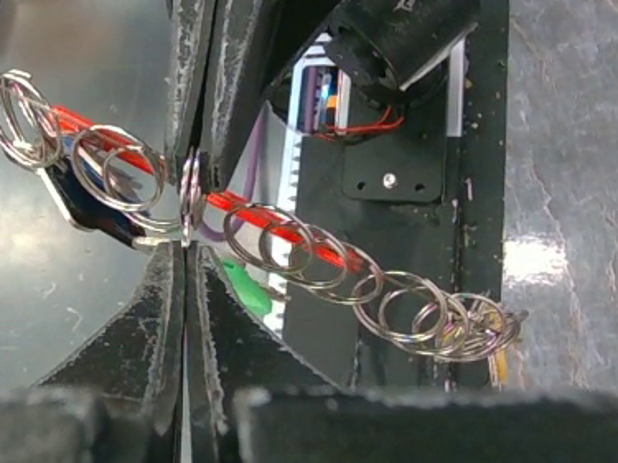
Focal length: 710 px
How far is the spot at pixel (x=325, y=117) from me, looking through this camera, in inches? Reply in plain English. Answer: Around 21.6 in.
Which has the larger depth value, the spot at pixel (x=160, y=361) or the spot at pixel (x=437, y=162)? Reply in plain English. Answer: It would be the spot at pixel (x=437, y=162).
Between the spot at pixel (x=419, y=228) and the spot at pixel (x=246, y=104), which is further from where the shot was taken? Reply in plain English. Answer: The spot at pixel (x=419, y=228) is the more distant one.
how far away is the spot at pixel (x=597, y=15) from the camera in this shot
Report lengths in inches. Reply in plain English. Answer: Estimated at 20.7 in.
